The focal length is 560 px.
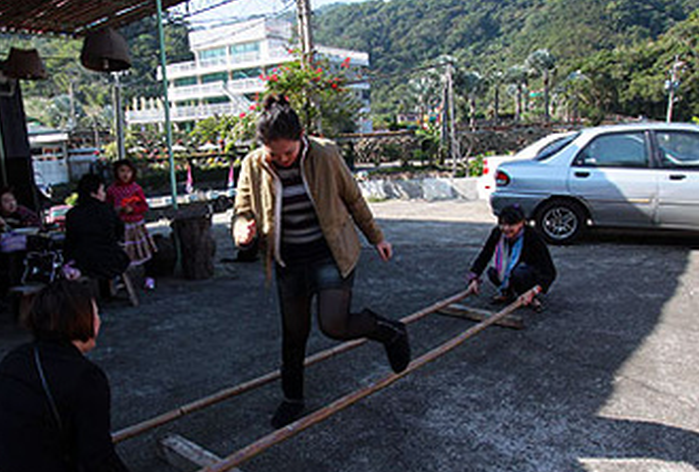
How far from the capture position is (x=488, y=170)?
857 cm

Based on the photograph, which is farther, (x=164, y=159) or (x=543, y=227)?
(x=164, y=159)

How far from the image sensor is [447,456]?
2.88m

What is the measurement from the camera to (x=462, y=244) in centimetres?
830

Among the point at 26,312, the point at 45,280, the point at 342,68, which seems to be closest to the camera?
the point at 26,312

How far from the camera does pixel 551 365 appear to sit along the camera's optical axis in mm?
4056

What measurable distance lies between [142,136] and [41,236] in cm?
4234

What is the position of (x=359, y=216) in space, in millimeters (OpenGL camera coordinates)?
(42, 103, -3175)

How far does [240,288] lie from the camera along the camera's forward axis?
253 inches

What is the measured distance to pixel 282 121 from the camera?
2.81 m

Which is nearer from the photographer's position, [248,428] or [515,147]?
[248,428]

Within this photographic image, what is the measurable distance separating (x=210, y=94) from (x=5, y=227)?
71.6 meters

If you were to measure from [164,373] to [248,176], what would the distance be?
72.6 inches

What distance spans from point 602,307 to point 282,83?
9164mm

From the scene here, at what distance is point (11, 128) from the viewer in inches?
422

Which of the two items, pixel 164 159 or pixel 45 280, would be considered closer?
pixel 45 280

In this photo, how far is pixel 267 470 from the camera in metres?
2.75

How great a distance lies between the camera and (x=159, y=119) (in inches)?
2566

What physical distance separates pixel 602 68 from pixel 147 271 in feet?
215

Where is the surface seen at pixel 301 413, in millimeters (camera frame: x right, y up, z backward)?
(-291, -1056, -3288)

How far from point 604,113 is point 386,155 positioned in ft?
167

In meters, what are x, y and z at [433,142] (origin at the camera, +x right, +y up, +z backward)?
(2.84, 3.22, -20.06)

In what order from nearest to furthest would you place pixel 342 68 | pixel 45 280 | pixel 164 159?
1. pixel 45 280
2. pixel 342 68
3. pixel 164 159
